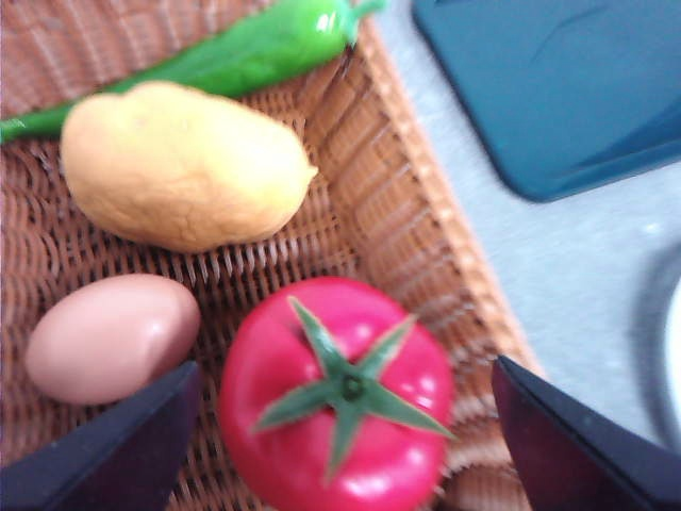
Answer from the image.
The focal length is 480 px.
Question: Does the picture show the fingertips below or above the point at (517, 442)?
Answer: above

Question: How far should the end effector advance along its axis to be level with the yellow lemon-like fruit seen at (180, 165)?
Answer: 7.3 cm

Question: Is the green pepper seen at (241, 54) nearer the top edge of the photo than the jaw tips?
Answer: yes

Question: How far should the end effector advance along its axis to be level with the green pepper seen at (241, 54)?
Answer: 12.8 cm

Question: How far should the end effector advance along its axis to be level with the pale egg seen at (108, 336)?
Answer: 4.4 cm

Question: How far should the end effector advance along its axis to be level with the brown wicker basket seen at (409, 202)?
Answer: 9.2 cm

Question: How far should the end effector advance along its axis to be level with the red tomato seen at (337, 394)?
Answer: 1.4 cm

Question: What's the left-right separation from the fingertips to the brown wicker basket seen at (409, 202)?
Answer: right: 2.4 cm

